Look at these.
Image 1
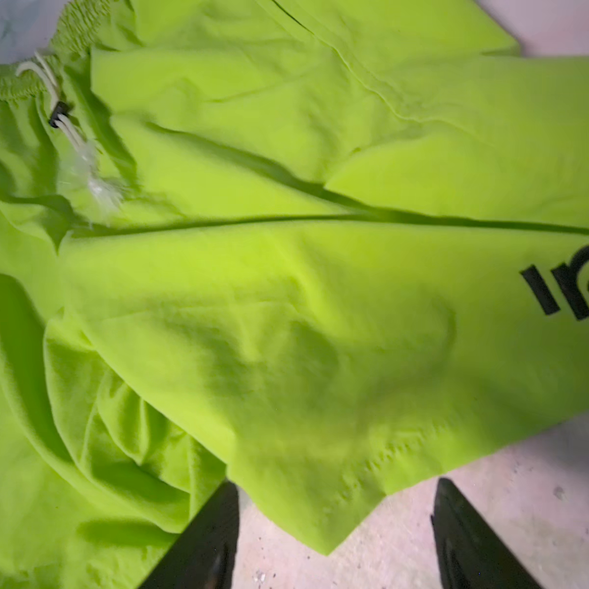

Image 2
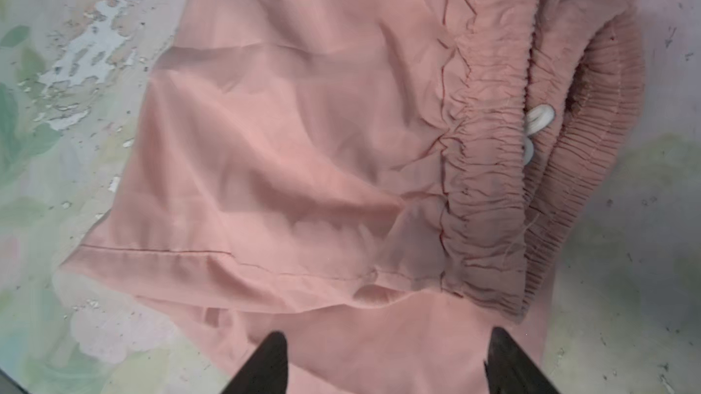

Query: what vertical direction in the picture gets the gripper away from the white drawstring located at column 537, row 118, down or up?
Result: Down
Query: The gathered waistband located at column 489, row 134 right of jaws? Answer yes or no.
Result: Yes
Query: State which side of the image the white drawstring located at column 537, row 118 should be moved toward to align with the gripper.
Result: Left
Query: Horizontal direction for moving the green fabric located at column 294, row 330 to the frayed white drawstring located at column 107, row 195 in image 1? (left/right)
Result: Left
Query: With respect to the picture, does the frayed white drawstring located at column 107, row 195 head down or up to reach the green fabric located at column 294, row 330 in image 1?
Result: Down
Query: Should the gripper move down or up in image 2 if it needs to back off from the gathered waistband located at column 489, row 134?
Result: Down
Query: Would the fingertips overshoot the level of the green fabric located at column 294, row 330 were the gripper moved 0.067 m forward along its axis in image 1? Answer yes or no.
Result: No
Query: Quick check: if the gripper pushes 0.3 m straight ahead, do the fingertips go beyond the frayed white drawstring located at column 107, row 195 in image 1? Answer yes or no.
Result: Yes
